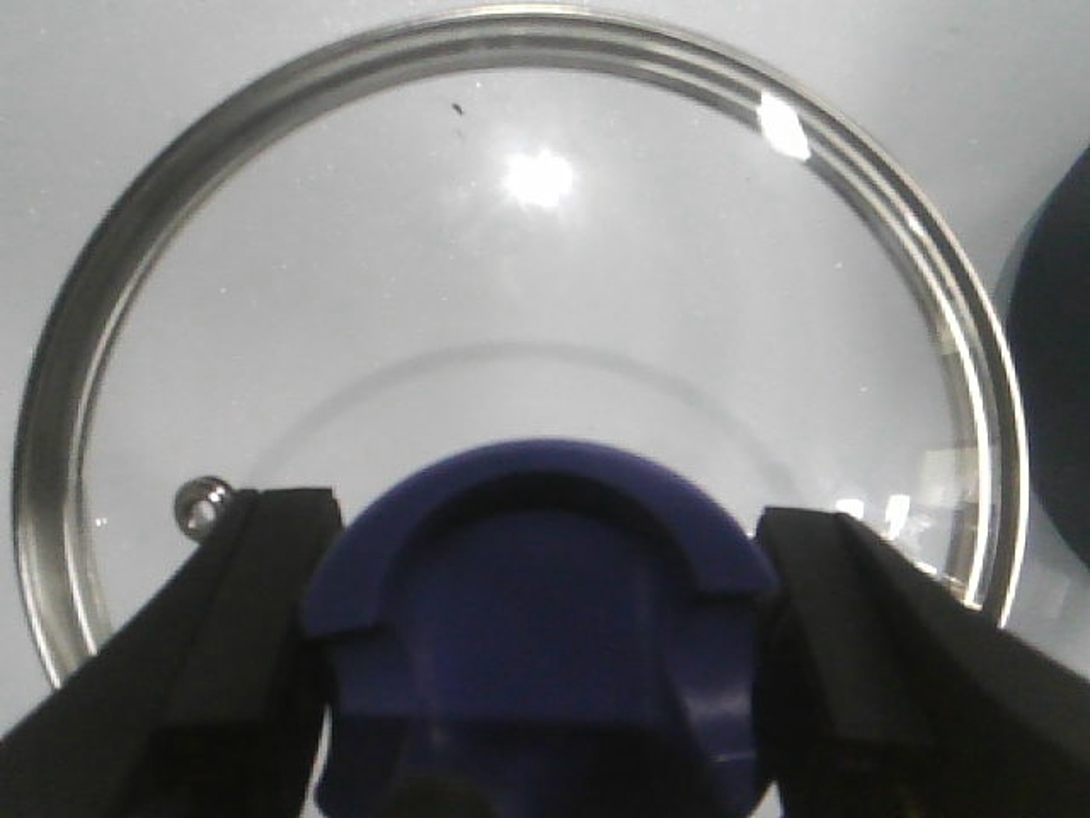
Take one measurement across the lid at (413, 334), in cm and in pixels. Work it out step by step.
True size ≈ 18.3 cm
Edges: (37, 359), (983, 298)
Size in pixels = √((983 − 37)² + (359 − 298)²) = 948 px
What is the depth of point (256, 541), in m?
0.10
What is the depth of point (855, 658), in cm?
8.3
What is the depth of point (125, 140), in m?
0.21
